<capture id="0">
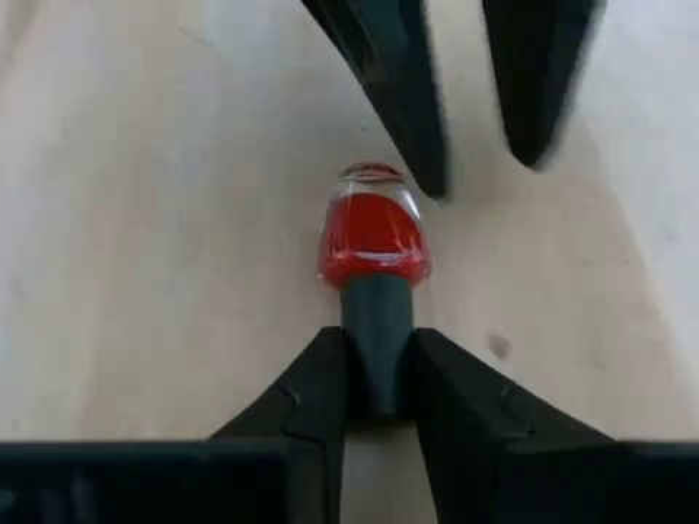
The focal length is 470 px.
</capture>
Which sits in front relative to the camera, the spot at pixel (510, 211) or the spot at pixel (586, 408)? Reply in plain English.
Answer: Should be the spot at pixel (586, 408).
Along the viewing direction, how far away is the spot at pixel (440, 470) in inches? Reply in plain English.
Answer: About 3.2 in.
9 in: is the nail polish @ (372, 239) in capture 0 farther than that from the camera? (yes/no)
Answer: no
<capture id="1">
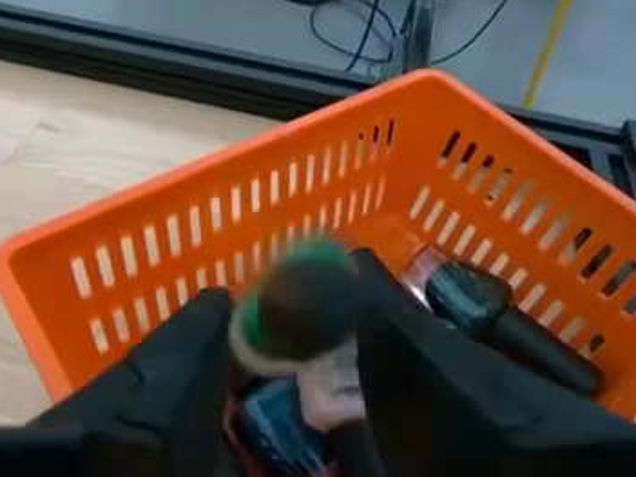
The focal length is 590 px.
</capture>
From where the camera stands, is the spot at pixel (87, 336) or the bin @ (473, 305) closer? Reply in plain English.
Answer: The nearer one is the spot at pixel (87, 336).
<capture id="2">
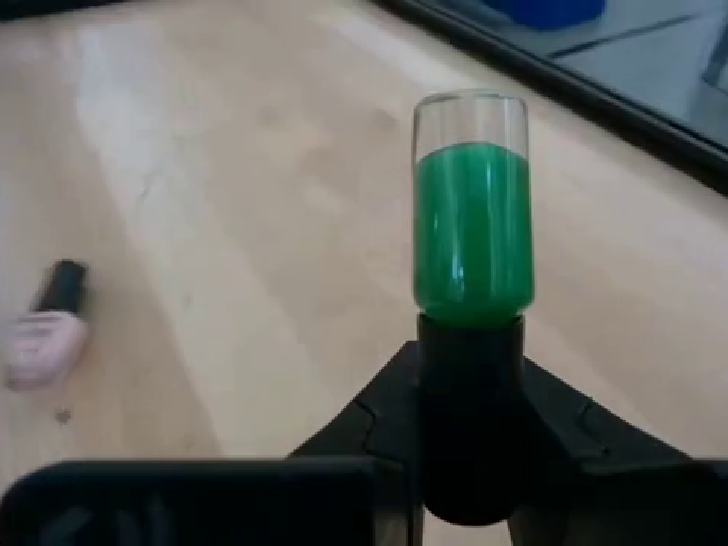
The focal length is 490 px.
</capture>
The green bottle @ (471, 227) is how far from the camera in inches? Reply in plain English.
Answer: Maybe 2.8 in.
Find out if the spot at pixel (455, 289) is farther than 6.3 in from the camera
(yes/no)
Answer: no
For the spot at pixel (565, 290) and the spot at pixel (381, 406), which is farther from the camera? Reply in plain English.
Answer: The spot at pixel (565, 290) is farther.
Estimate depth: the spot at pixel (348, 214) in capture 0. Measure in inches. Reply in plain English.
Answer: Around 4.0 in.
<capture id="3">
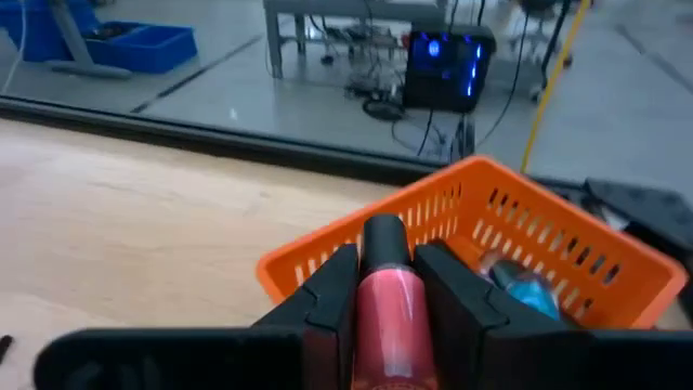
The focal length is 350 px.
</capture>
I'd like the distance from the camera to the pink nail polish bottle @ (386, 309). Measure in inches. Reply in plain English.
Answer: It's about 3.2 in away.
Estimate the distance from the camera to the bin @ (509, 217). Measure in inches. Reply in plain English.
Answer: That's 8.2 in.
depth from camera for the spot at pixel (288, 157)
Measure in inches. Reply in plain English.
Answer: About 11.6 in from the camera.
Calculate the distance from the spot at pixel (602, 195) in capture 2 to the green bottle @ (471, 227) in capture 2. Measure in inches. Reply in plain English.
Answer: I'd say 9.5 in.
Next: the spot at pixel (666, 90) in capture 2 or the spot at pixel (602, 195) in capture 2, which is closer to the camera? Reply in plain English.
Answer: Looks like the spot at pixel (602, 195) in capture 2.
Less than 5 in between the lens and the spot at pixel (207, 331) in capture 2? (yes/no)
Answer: no
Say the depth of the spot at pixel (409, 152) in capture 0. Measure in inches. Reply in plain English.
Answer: Roughly 4.5 in.
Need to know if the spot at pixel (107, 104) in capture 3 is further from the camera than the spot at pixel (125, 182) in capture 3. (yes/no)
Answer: yes
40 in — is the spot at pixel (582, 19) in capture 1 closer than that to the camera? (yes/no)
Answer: no
